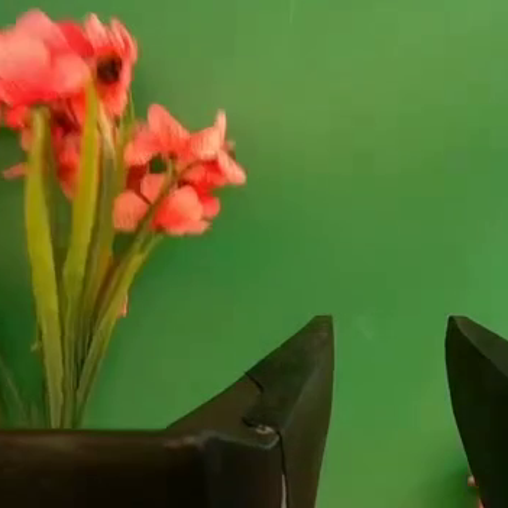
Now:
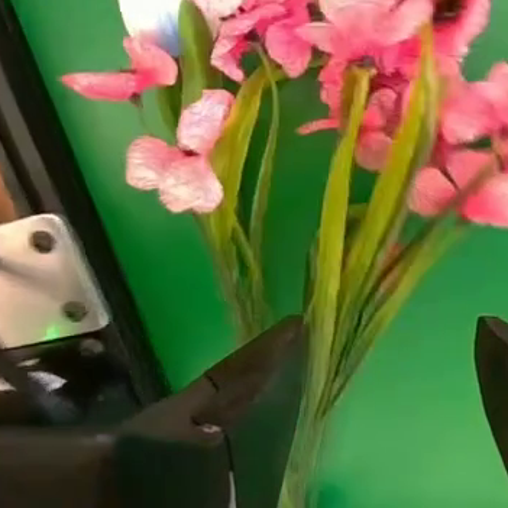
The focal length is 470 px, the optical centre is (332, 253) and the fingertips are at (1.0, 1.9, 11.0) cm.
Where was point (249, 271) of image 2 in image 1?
out of view
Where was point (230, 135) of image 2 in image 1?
out of view
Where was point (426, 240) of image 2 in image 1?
[133, 251]
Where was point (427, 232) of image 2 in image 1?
[133, 244]
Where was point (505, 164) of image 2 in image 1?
[181, 181]
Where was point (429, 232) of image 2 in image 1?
[134, 244]
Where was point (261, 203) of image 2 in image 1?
out of view
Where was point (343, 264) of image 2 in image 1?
[58, 279]
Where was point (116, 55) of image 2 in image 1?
out of view
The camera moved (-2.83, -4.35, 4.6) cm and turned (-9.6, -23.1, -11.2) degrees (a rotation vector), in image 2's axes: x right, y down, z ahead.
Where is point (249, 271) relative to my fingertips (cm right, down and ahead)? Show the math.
In image 1: out of view, so can't triangulate
Estimated depth ~ 17.6 cm
Right of the camera = (x - centre x) * depth / focal length = (249 - 332) * 17.6 / 470 = -3.1 cm
Down from the camera = (y - centre y) * depth / focal length = (271 - 253) * 17.6 / 470 = 0.7 cm
Offset = (right, down, depth) - fingertips = (-3.1, 0.7, 17.6) - (1.0, 1.9, 11.0) = (-4.1, -1.2, 6.6) cm
If I closed now, would that point be between the fingertips? no
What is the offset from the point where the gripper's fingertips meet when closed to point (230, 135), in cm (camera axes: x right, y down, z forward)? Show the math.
In image 1: out of view, so can't triangulate
Estimated depth ~ 14.8 cm
Right of the camera = (x - centre x) * depth / focal length = (230 - 332) * 14.8 / 470 = -3.2 cm
Down from the camera = (y - centre y) * depth / focal length = (135 - 253) * 14.8 / 470 = -3.7 cm
Offset = (right, down, depth) - fingertips = (-3.2, -3.7, 14.8) - (1.0, 1.9, 11.0) = (-4.2, -5.6, 3.8) cm
If I closed now, would that point be between the fingertips? no
